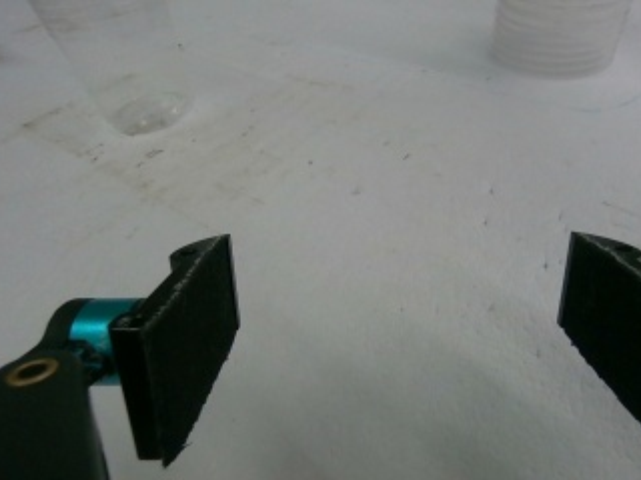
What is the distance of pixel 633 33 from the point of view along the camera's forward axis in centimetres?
25.6

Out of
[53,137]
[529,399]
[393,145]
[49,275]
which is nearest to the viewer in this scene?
[529,399]

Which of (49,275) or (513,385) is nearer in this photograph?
(513,385)

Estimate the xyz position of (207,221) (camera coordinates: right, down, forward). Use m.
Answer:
(-0.046, -0.008, 0.184)

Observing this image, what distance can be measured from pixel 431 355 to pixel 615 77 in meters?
0.201

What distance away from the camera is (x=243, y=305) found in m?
0.150

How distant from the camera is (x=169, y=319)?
7.2 centimetres

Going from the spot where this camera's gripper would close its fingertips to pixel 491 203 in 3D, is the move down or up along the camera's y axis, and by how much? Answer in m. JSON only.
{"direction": "up", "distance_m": 0.021}

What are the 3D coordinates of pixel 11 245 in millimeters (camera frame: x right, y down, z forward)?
(-128, 2, 189)

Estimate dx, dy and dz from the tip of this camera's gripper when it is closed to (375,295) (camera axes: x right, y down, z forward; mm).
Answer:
(2, 12, 34)

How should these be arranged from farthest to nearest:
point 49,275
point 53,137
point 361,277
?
point 53,137
point 49,275
point 361,277

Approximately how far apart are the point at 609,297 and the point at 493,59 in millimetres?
220

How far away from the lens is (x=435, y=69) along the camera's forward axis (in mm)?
254

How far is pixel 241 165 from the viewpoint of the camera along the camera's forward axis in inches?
8.22

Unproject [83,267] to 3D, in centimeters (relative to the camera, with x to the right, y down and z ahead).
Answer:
(-9.1, 1.0, 17.4)

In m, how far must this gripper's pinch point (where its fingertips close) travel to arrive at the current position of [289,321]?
0.046

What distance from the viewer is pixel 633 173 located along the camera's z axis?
16.9cm

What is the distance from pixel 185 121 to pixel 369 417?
0.636ft

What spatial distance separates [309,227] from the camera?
6.82 inches

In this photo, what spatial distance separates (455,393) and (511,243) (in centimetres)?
6.2

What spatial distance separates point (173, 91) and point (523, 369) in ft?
0.709

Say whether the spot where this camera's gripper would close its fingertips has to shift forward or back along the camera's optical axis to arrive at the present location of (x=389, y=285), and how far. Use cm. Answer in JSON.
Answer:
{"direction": "forward", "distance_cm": 3.6}

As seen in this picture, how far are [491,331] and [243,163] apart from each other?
136 mm

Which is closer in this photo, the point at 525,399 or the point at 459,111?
the point at 525,399

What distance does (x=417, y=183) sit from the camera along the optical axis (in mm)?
183

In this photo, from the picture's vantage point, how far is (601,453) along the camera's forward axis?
0.336 ft

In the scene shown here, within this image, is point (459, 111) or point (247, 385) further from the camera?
point (459, 111)
